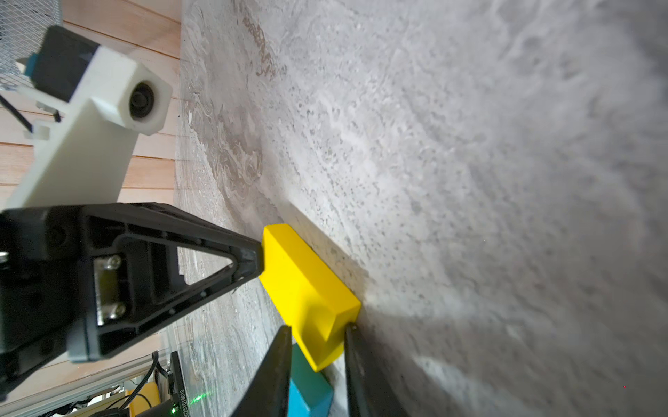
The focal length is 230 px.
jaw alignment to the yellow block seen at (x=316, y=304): 0.1 inches left and 0.6 inches up
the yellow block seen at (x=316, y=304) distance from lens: 3.6 inches
